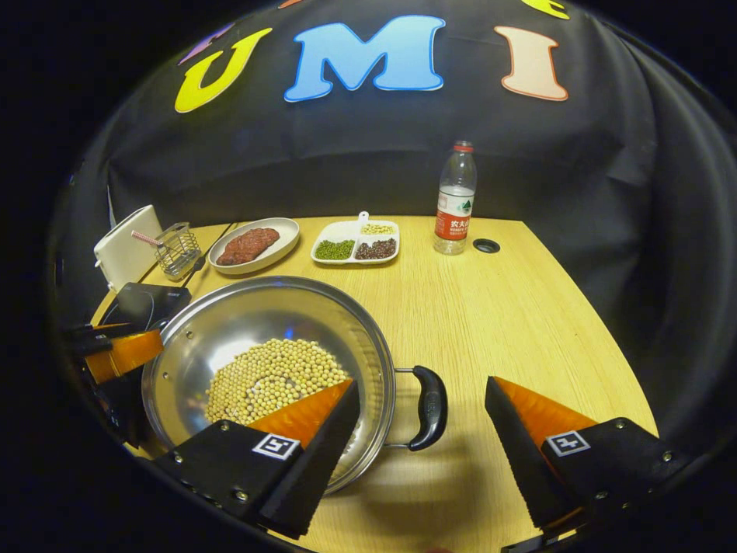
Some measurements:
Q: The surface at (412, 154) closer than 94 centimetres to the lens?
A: yes
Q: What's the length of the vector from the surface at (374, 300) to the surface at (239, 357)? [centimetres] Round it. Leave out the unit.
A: 21
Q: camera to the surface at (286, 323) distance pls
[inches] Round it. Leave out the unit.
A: 11
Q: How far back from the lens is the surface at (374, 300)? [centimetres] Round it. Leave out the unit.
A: 35
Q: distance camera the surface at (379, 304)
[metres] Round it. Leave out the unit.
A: 0.34
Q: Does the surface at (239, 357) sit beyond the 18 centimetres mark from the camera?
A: yes
